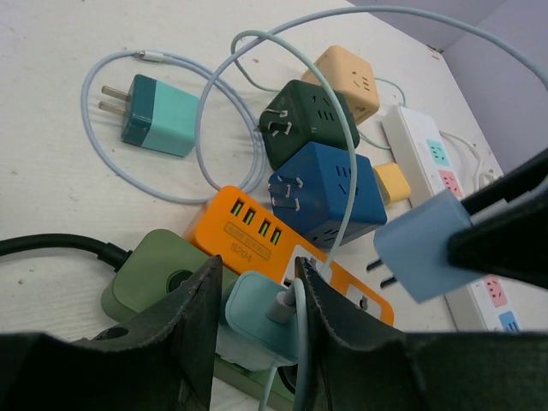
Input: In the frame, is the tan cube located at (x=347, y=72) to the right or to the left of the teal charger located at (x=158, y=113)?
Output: Right.
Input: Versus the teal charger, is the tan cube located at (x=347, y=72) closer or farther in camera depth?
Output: Farther.
